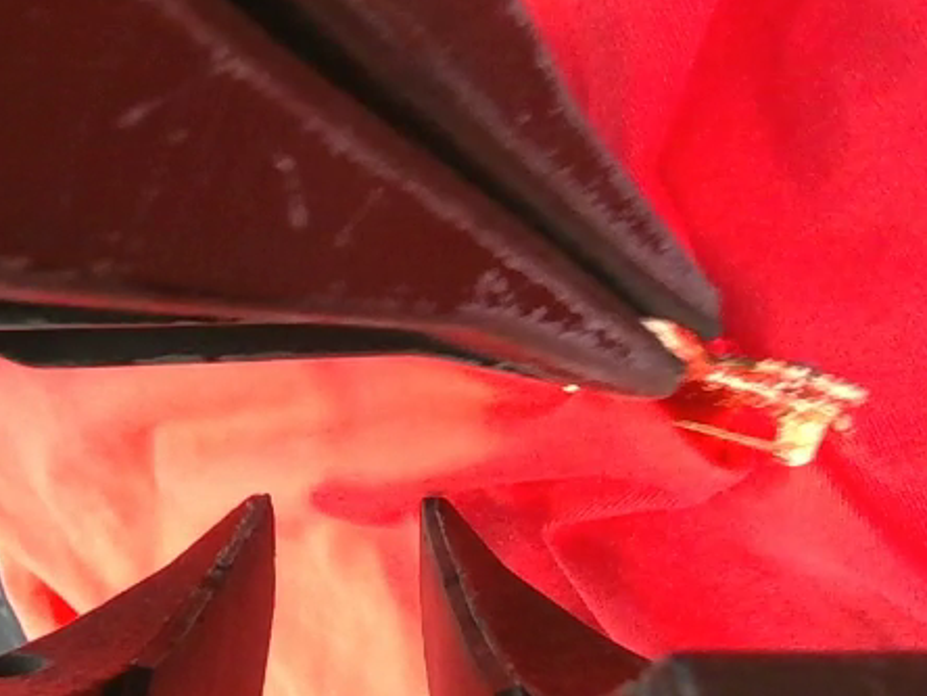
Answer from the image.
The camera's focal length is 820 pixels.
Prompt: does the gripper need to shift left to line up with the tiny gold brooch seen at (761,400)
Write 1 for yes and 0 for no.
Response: 0

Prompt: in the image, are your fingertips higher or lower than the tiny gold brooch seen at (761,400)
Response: Lower.

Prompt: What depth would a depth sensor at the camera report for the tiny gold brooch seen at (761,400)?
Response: 9.7 centimetres.

